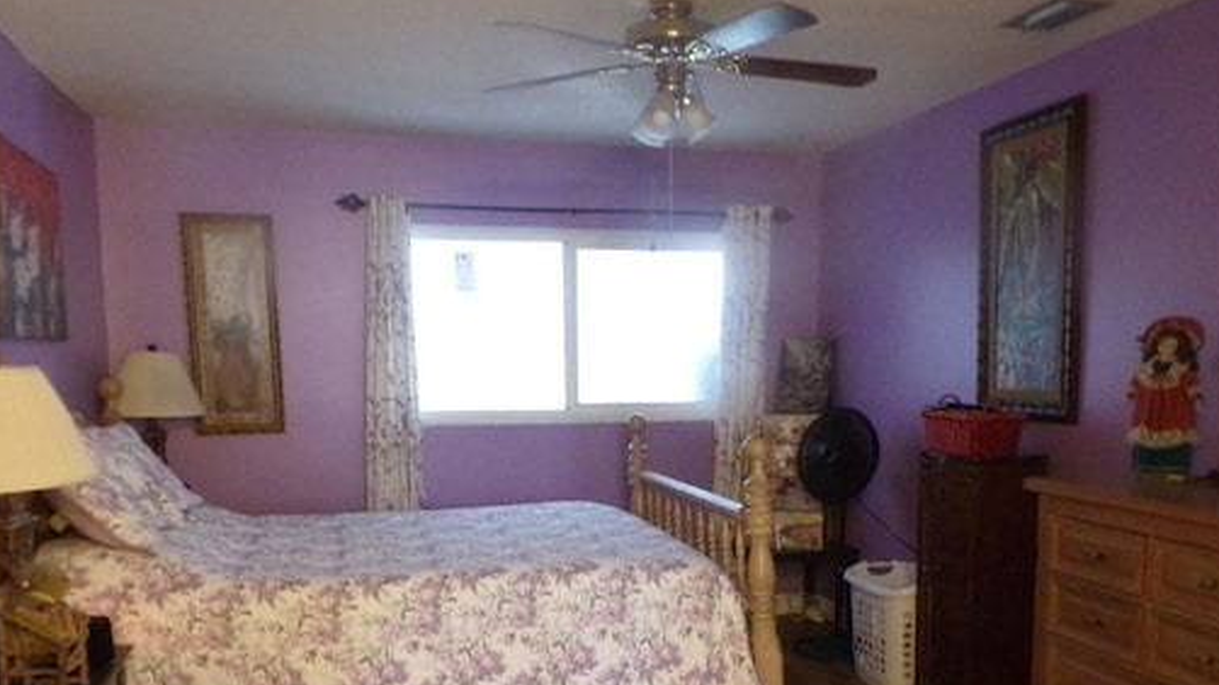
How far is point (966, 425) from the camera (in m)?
3.277
